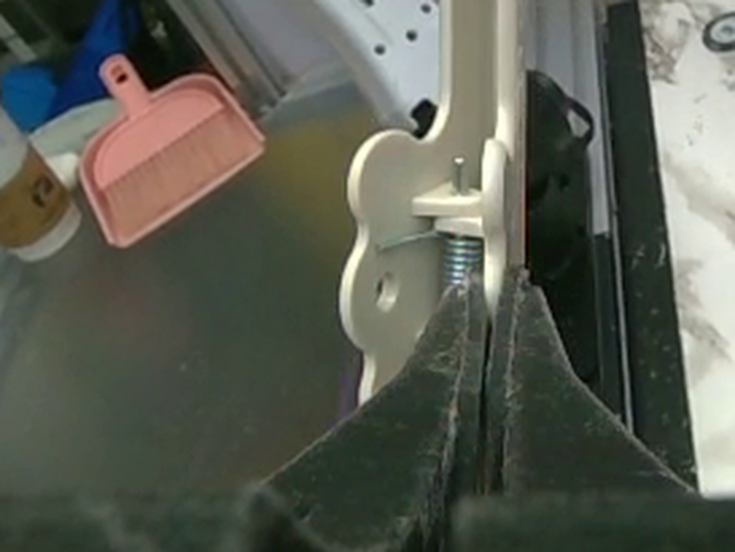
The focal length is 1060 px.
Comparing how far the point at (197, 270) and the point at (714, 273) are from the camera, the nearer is the point at (714, 273).
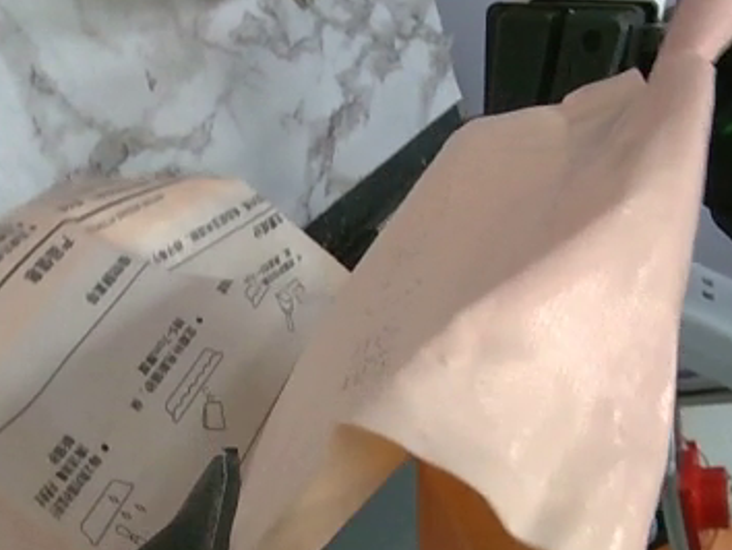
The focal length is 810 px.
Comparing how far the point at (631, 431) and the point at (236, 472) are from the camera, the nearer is the point at (631, 431).
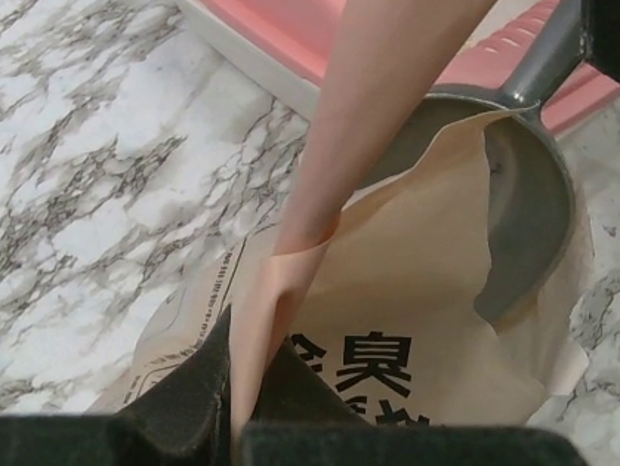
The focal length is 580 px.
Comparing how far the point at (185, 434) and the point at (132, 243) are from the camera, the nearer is the point at (185, 434).
